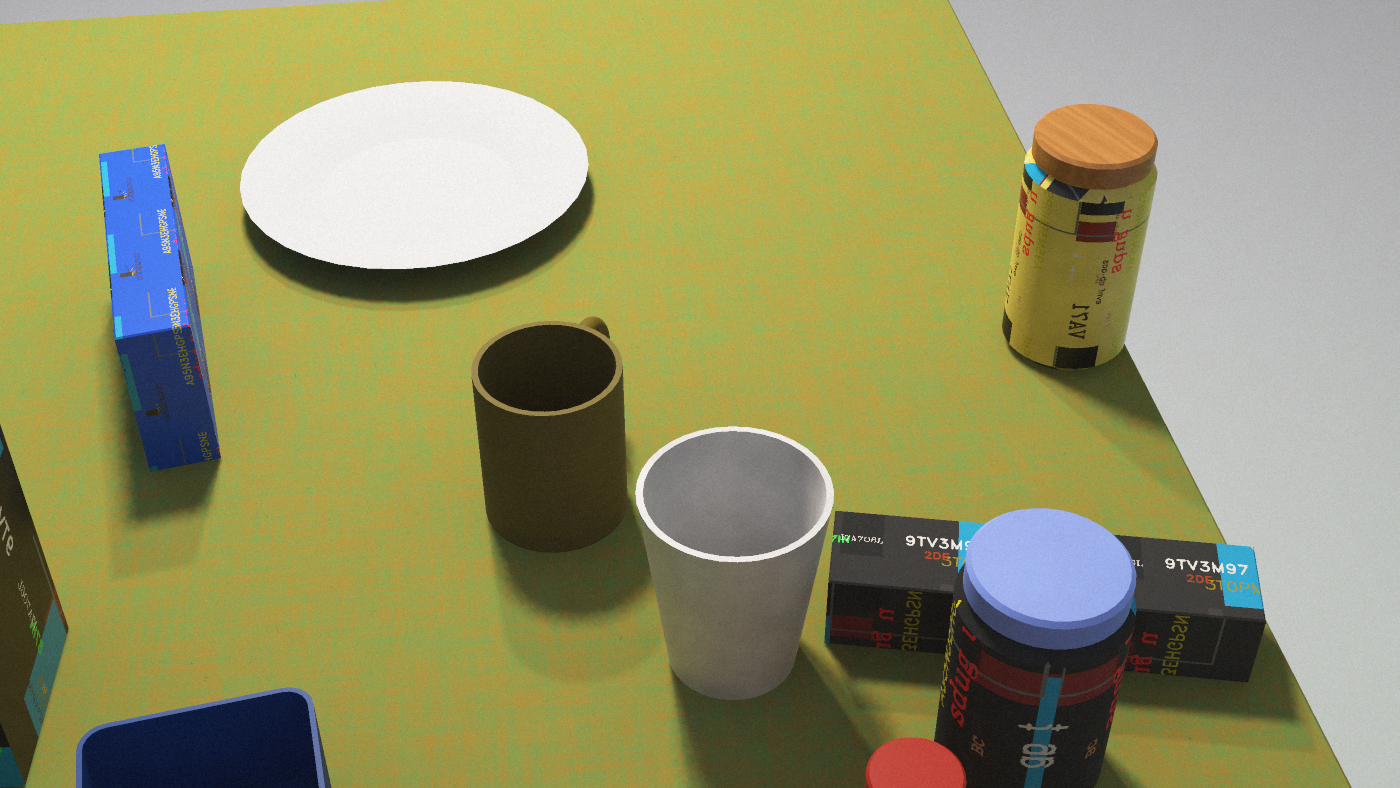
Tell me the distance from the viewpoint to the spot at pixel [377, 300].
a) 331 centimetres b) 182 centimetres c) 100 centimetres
c)
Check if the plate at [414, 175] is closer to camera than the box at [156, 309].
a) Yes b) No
b)
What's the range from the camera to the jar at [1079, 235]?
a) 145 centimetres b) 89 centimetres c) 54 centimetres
b)
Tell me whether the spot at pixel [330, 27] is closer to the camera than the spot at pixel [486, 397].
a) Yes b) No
b)
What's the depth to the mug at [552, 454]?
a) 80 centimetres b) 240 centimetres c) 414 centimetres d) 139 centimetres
a)
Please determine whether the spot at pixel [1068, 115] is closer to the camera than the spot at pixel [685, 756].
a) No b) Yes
a)
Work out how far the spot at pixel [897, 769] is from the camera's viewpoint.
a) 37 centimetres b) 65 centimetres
b)
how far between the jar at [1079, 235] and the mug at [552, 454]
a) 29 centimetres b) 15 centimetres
a)
